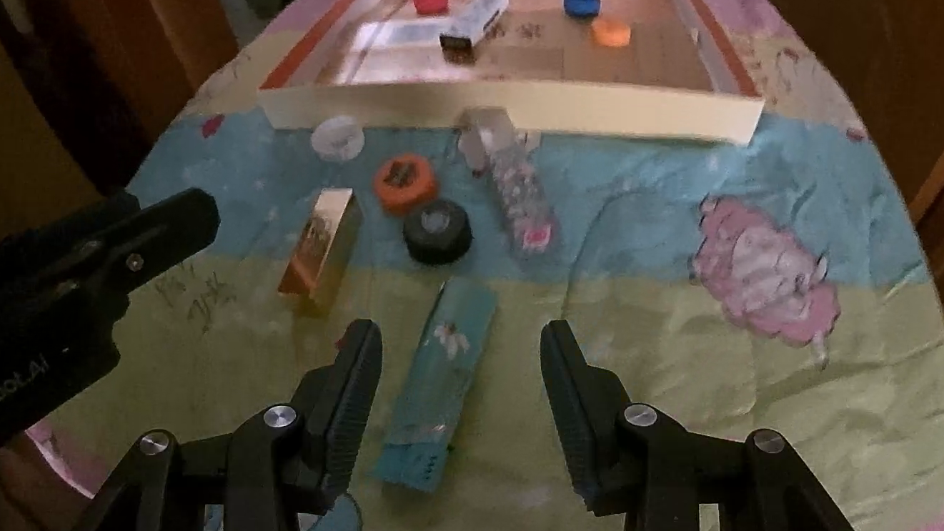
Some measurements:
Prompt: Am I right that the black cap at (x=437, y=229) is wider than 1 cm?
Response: yep

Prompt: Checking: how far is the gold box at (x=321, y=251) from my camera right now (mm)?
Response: roughly 183 mm

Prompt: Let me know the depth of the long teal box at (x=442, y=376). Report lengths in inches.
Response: roughly 5.8 in

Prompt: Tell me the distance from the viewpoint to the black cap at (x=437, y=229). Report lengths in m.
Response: roughly 0.188 m

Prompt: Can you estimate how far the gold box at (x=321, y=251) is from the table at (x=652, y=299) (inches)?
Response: roughly 5.5 in

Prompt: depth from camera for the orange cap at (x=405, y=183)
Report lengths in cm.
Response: roughly 20.8 cm

